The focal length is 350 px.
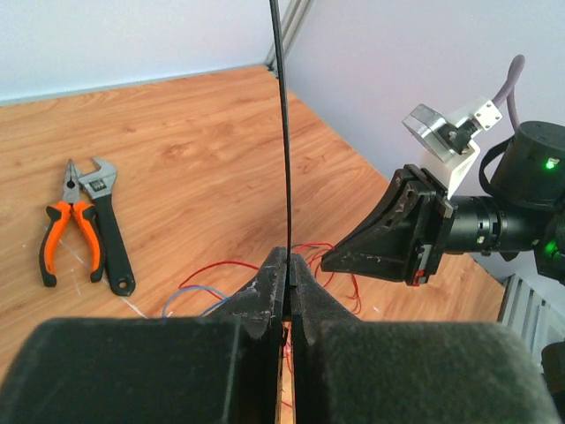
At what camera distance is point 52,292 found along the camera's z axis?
0.335m

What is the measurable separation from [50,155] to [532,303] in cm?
87.3

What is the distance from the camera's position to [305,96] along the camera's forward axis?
2.784 feet

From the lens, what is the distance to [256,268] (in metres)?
0.456

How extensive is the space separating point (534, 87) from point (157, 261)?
65.7 centimetres

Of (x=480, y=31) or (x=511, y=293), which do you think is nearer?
(x=480, y=31)

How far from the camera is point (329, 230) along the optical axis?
1.836ft

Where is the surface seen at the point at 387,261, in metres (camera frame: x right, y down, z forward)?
(0.096, 0.044, 0.331)

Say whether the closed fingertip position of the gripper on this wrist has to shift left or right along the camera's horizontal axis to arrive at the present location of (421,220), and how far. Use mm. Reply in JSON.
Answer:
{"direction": "right", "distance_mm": 118}

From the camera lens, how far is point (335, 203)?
23.98 inches

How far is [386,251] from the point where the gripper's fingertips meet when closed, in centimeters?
20.3

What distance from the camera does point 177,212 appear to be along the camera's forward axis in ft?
1.497

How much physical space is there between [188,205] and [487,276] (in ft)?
1.908

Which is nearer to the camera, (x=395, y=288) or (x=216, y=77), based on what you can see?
(x=395, y=288)

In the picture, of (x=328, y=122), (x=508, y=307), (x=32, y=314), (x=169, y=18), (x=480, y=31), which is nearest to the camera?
(x=32, y=314)

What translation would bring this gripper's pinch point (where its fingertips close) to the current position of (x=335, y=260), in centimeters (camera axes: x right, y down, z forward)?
(4.7, 2.6, 19.2)

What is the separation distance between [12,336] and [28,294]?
1.55 inches

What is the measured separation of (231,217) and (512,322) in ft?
1.783

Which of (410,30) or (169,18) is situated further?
(410,30)

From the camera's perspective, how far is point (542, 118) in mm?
590

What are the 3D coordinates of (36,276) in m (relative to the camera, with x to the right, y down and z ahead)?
(-0.249, 0.061, 0.338)

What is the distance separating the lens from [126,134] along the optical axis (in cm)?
49.8

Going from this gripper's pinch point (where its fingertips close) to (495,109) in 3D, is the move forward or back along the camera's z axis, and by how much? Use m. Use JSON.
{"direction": "forward", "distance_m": 0.109}

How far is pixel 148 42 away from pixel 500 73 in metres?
0.606

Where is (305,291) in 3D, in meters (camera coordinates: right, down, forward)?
(0.005, 0.022, 0.098)

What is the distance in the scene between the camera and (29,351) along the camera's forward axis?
3.3 cm

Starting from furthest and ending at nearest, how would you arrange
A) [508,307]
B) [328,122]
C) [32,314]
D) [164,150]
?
[328,122]
[508,307]
[164,150]
[32,314]
